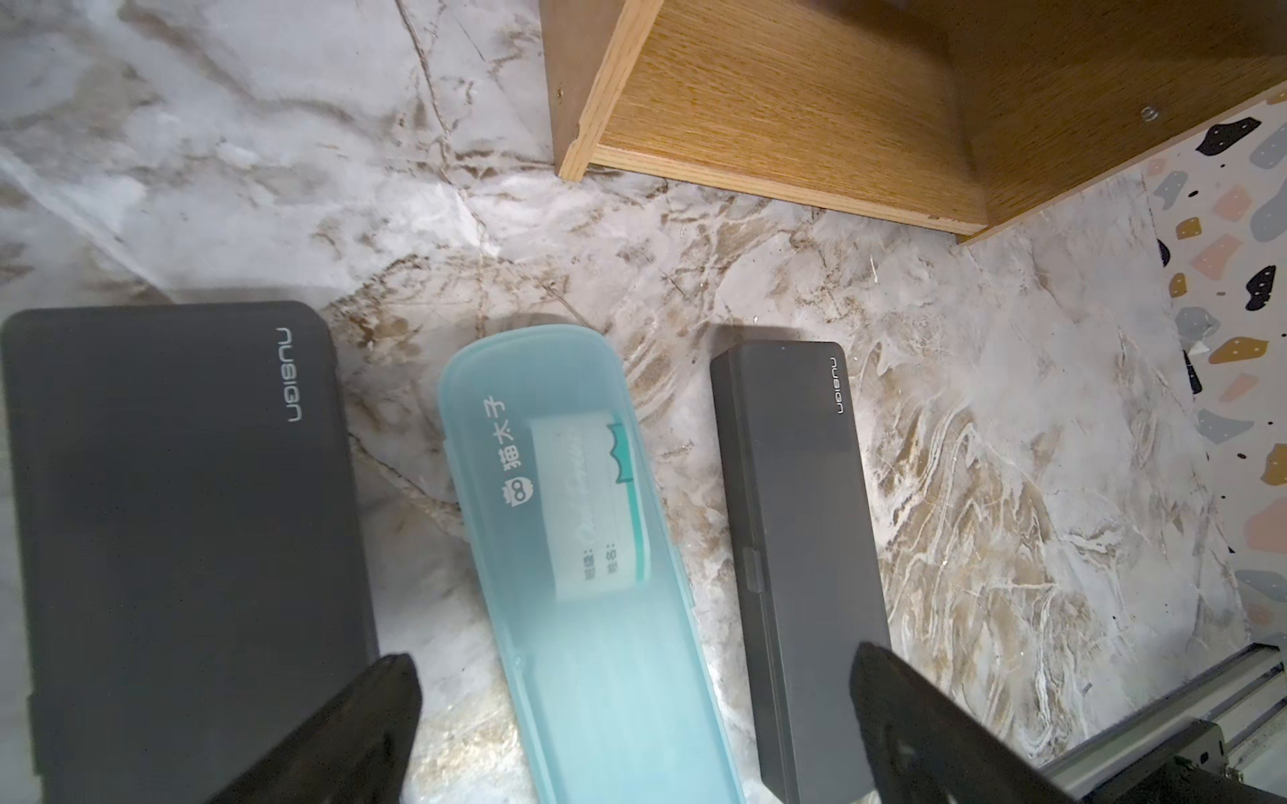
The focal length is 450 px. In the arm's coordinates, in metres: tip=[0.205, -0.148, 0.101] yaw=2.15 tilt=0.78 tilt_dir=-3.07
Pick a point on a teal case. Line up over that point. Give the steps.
Teal case: at (587, 593)
Spot straight below the gripper: (546, 610)
Offset right in the picture ~ 0.015 m
Offset up in the picture ~ 0.005 m
Picture right, in the arm's axes = (cos(yaw), sin(yaw)) = (cos(2.15), sin(2.15)) = (-0.547, 0.837)
Picture up, in the arm's axes = (-sin(yaw), cos(yaw)) = (-0.837, -0.547)
Move = offset right * picture right + offset up * picture up = 0.015 * (-0.547, 0.837) + 0.005 * (-0.837, -0.547) = (-0.012, 0.010) m
Goal = tip + move = (0.205, -0.148) + (-0.012, 0.010) = (0.193, -0.138) m
Distance to move = sqrt((-0.012)**2 + 0.010**2) = 0.016 m
Lined up before moving (within 0.02 m)? 0.016 < 0.02, so yes
